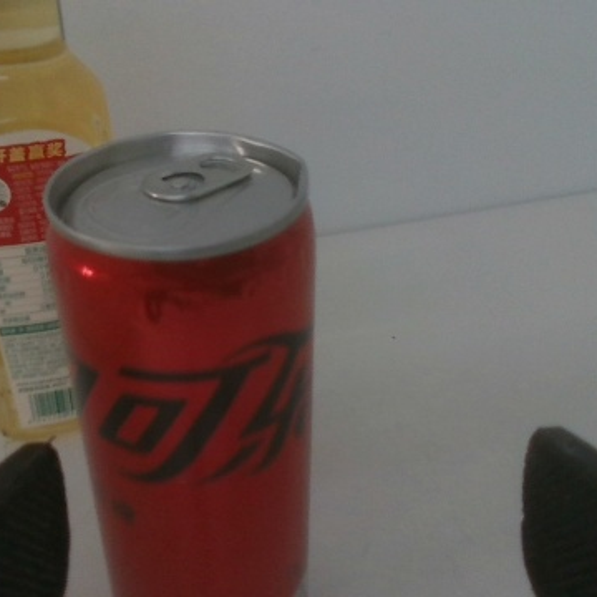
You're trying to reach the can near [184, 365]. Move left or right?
left
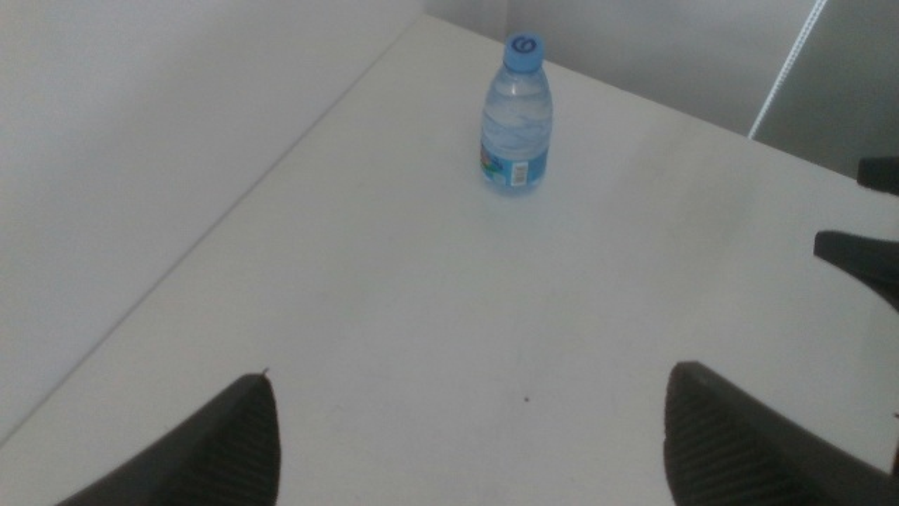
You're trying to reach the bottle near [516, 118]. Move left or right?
right
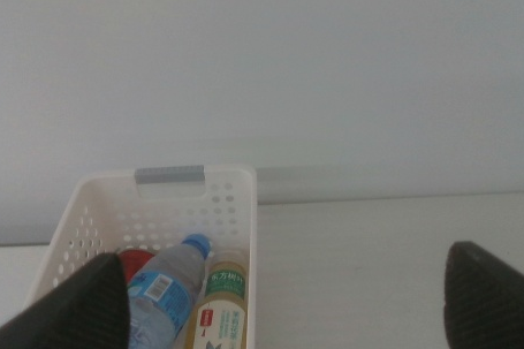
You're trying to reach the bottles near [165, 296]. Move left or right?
left
